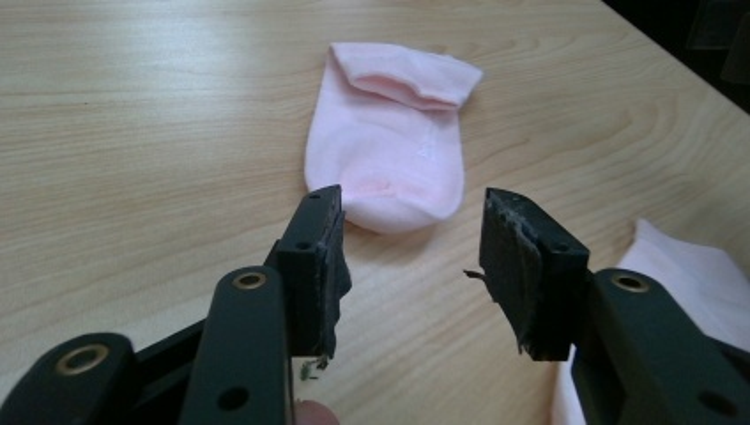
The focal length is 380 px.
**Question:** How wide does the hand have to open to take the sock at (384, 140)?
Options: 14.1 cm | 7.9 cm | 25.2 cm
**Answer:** 7.9 cm

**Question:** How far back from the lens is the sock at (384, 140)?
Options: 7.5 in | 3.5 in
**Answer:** 7.5 in

